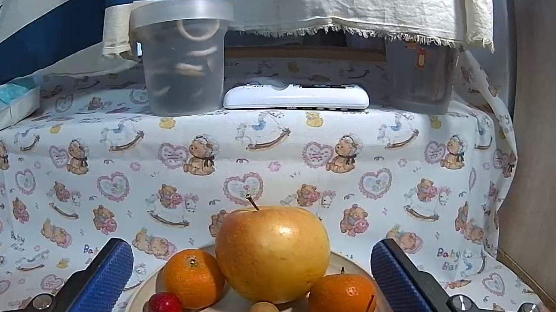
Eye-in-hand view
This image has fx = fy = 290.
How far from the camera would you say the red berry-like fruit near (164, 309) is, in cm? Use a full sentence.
From the lens, the red berry-like fruit near (164, 309) is about 18.1 centimeters away.

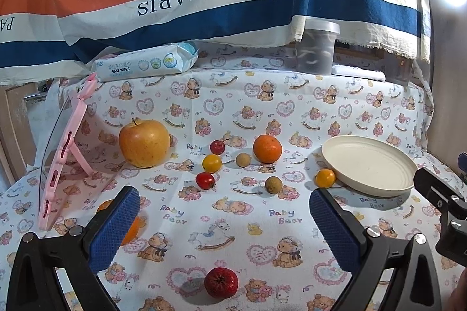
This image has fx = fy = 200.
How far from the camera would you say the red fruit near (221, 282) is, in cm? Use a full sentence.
From the lens, the red fruit near (221, 282) is about 12.0 centimeters away.

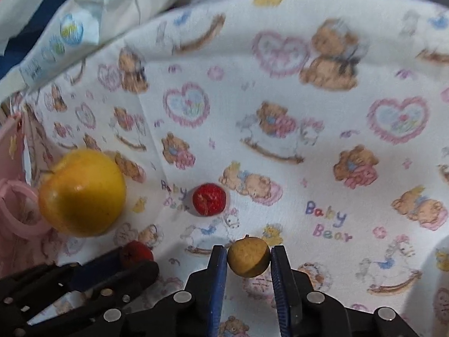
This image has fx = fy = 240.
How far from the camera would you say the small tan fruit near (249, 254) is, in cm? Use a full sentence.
From the lens, the small tan fruit near (249, 254) is about 12.2 centimeters away.

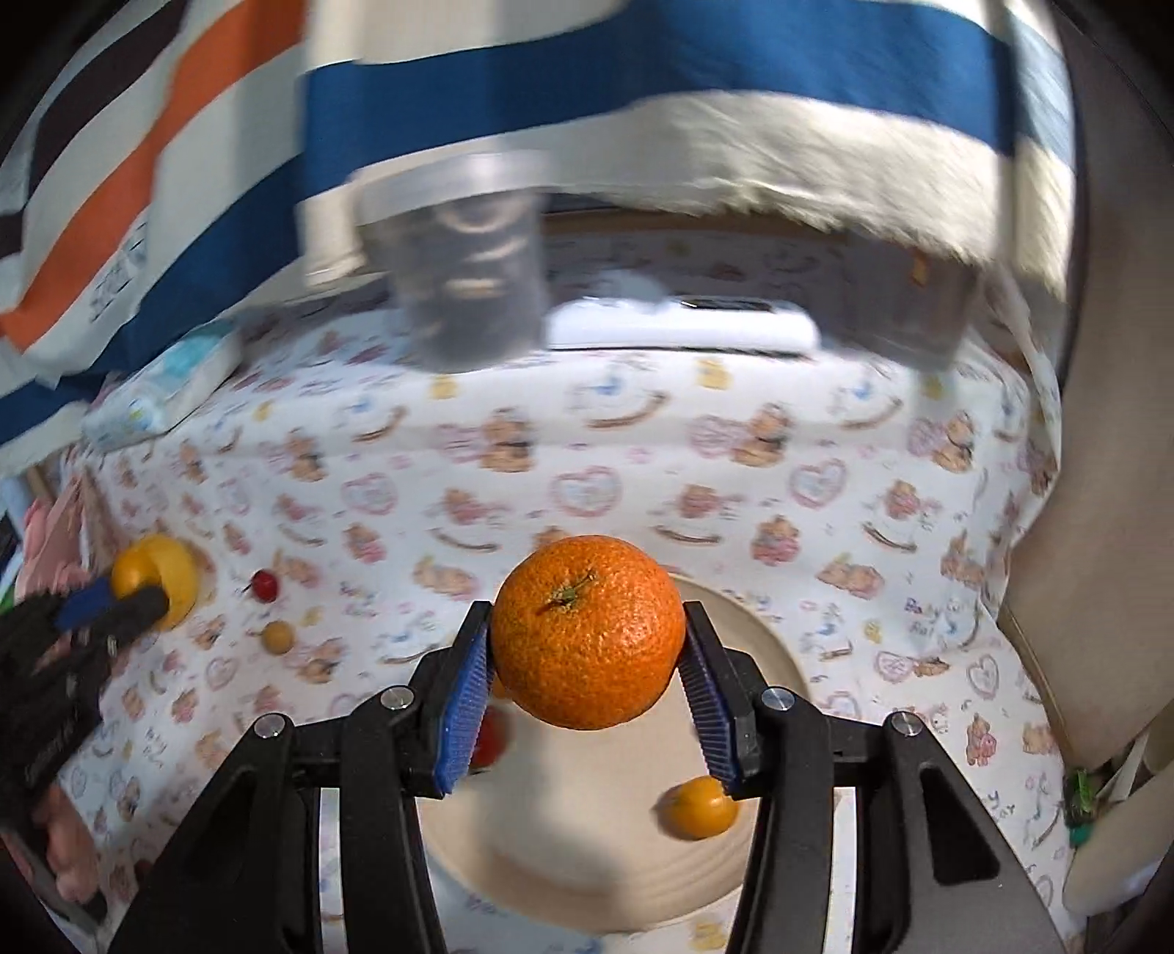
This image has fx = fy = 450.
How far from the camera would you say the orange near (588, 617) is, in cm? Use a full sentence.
From the lens, the orange near (588, 617) is about 9.5 centimeters away.

